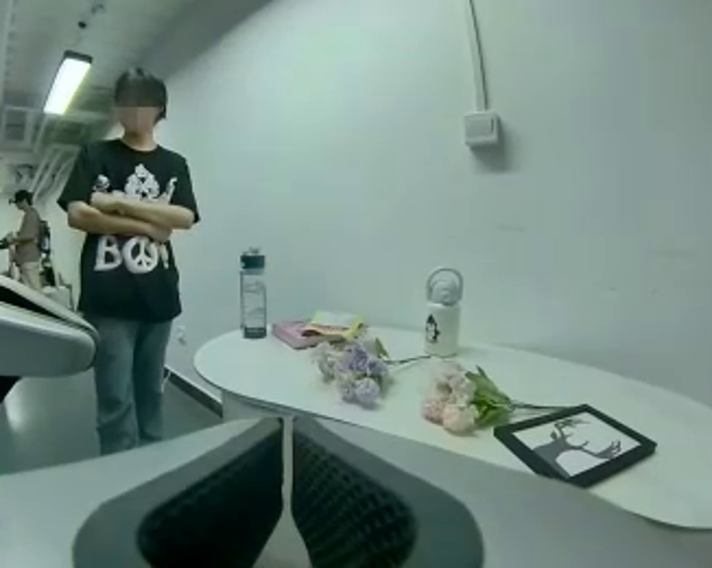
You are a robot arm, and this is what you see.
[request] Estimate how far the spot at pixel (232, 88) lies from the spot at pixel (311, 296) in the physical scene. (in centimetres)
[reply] 111.4 cm
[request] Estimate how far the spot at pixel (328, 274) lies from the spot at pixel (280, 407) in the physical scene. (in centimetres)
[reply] 67.7 cm
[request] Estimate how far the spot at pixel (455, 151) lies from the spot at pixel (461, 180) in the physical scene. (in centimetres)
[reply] 8.3 cm
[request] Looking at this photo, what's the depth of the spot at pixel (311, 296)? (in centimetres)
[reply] 124.0 cm
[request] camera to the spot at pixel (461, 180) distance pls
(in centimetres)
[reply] 89.3 cm
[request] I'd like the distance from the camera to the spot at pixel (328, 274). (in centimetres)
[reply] 118.6 cm
